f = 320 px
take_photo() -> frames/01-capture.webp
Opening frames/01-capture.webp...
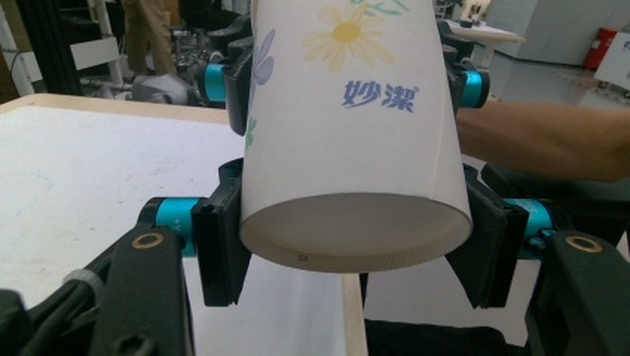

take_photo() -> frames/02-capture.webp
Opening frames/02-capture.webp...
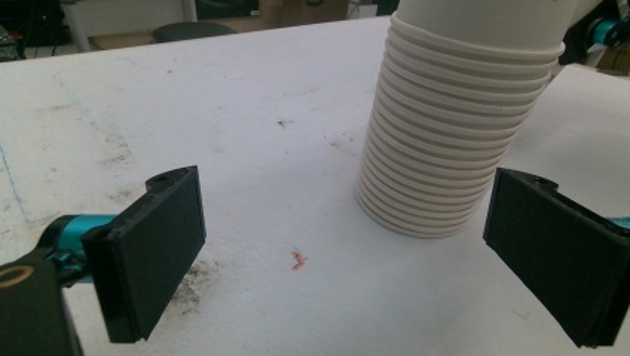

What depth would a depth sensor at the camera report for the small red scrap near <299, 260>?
Roughly 15.2 centimeters.
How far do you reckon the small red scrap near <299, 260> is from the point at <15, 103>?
Roughly 25.9 centimeters.
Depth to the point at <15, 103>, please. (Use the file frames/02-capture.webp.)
Roughly 24.5 centimeters.
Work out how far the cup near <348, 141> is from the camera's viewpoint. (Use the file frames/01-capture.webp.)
Roughly 6.0 centimeters.
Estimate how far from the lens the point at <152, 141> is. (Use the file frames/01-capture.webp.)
Roughly 45.1 centimeters.
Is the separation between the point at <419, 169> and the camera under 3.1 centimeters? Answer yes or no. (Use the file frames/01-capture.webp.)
No.
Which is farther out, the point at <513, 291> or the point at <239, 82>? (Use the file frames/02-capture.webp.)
The point at <239, 82>.
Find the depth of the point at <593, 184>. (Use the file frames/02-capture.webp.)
Roughly 22.9 centimeters.
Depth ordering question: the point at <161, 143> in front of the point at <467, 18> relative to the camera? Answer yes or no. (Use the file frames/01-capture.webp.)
Yes.
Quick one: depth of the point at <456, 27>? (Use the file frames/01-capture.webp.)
Roughly 218.3 centimeters.
